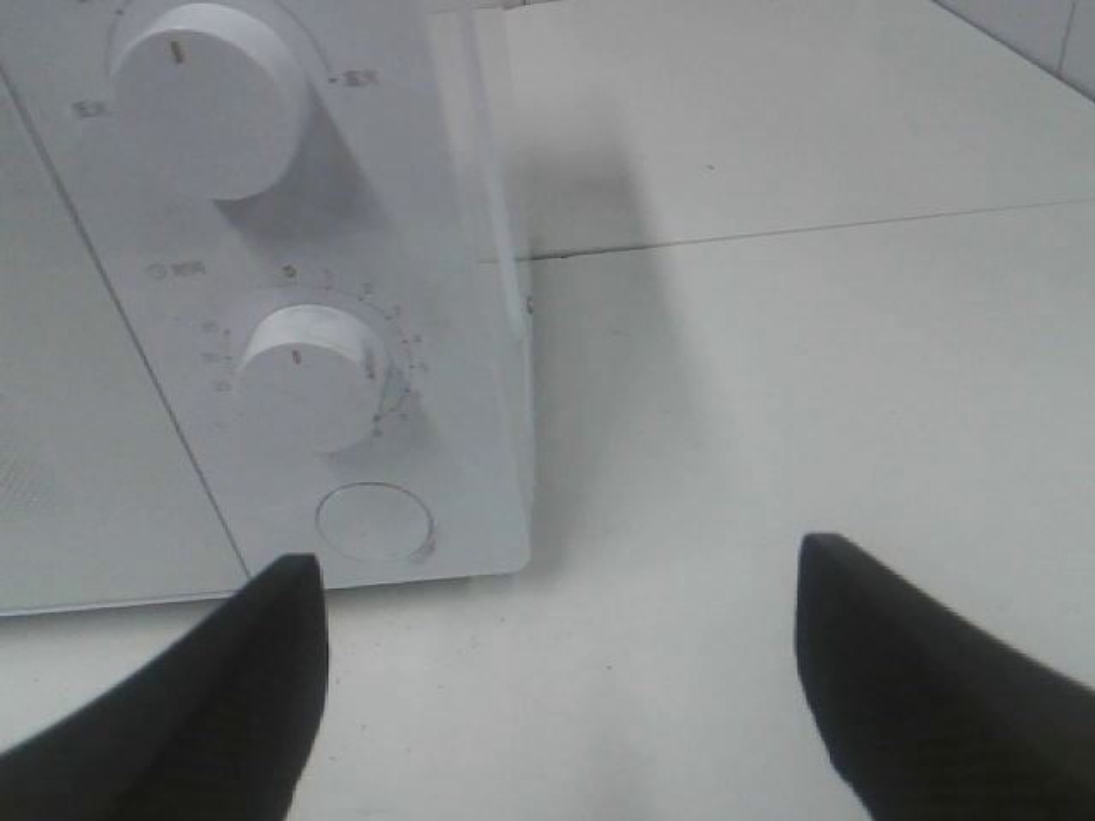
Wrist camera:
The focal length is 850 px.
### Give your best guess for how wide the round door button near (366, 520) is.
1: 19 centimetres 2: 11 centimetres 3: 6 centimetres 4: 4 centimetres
4

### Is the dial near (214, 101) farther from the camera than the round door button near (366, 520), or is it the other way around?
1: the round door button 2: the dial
1

